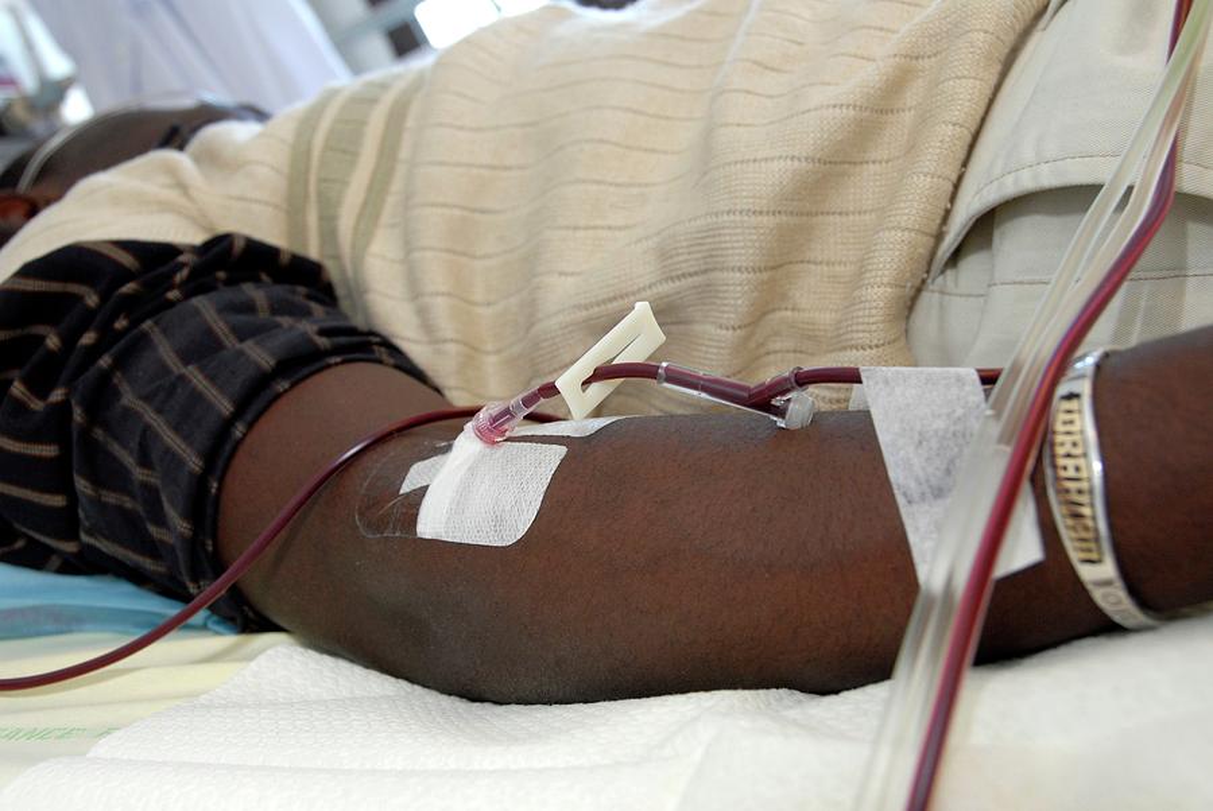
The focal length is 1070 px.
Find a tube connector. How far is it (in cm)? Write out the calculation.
Pixel: (503, 416)
Opposite edges: (473, 433), (541, 395)
Span in the image = √((541 − 473)² + (433 − 395)²) = 78 px
Real span ≈ 2.3 cm
Distance from the camera = focal length × real span / span in the image = 1070 × 2.3 / 78 = 31.6 cm
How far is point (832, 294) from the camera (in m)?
0.384
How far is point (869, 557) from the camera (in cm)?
25.9
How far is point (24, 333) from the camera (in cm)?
43.8
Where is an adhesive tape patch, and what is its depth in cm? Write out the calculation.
Pixel: (936, 456)
Opposite edges: (892, 369), (998, 574)
Span in the image = √((998 − 892)² + (574 − 369)²) = 231 px
Real span ≈ 5.2 cm
Distance from the camera = focal length × real span / span in the image = 1070 × 5.2 / 231 = 24.1 cm
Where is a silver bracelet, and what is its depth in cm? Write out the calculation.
Pixel: (1085, 495)
Opposite edges: (1072, 365), (1112, 619)
Span in the image = √((1112 − 1072)² + (619 − 365)²) = 257 px
Real span ≈ 5.7 cm
Distance from the camera = focal length × real span / span in the image = 1070 × 5.7 / 257 = 23.7 cm
